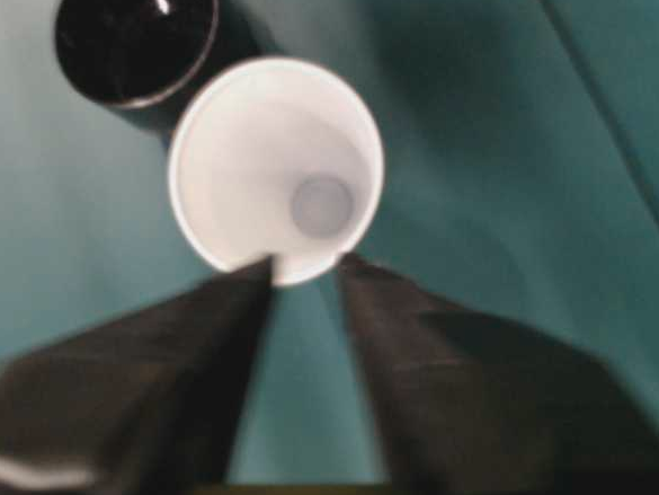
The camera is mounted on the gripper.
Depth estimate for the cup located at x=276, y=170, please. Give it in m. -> 0.309
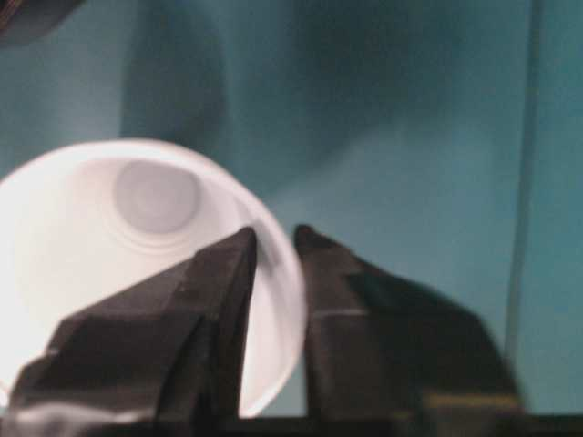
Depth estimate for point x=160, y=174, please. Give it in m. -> 0.183
